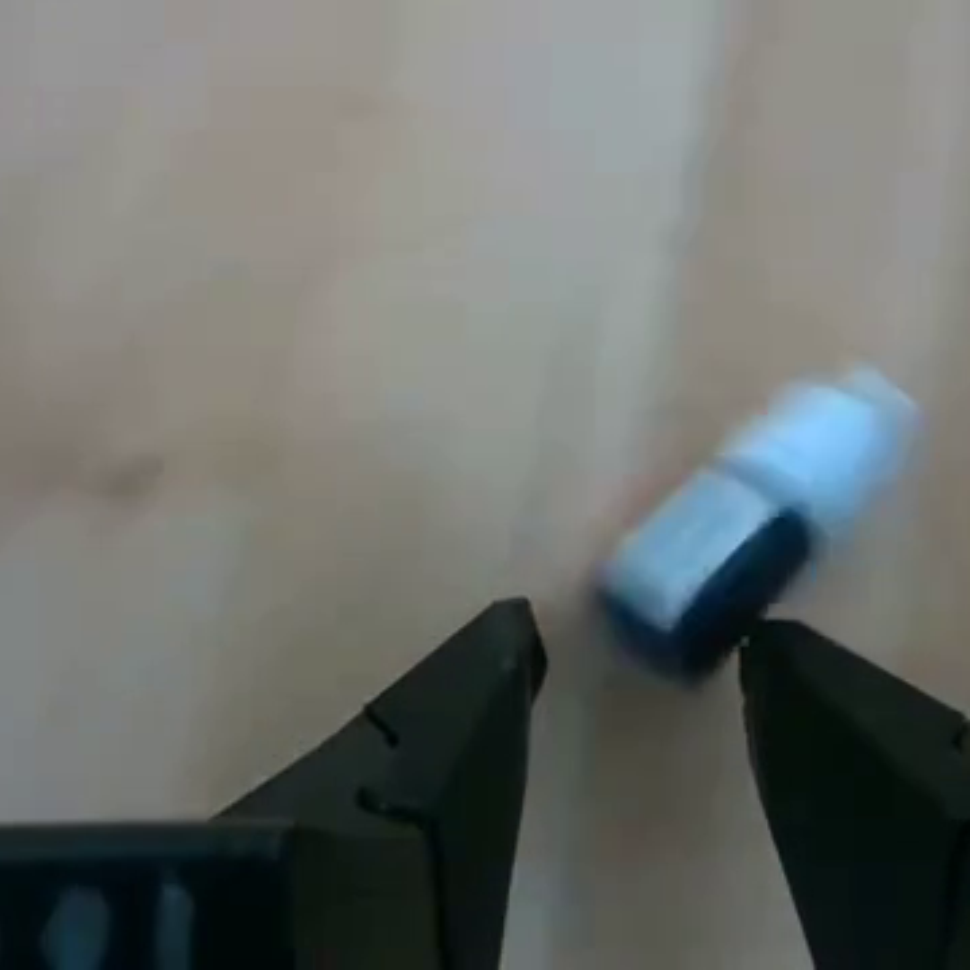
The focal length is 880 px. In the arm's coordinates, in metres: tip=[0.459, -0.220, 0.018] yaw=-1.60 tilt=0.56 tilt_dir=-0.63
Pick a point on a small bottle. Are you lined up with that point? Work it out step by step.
Small bottle: pixel (699, 569)
Going straight down, the gripper lands at: (640, 646)
Offset right in the image ≈ 0.004 m
Offset up in the image ≈ 0.009 m
Image right, in the arm's axes = (cos(yaw), sin(yaw)) = (cos(-1.60), sin(-1.60)) = (-0.029, -1.000)
Image up, in the arm's axes = (-sin(yaw), cos(yaw)) = (1.000, -0.029)
Move = offset right × image right + offset up × image up = 0.004 × (-0.029, -1.000) + 0.009 × (1.000, -0.029) = (0.009, -0.004) m
New position = tip + move = (0.459, -0.220) + (0.009, -0.004) = (0.468, -0.224) m
Distance to move = √(0.009² + (-0.004)²) = 0.010 m
Lined up (within 0.02 m)? 0.010 < 0.02, so yes
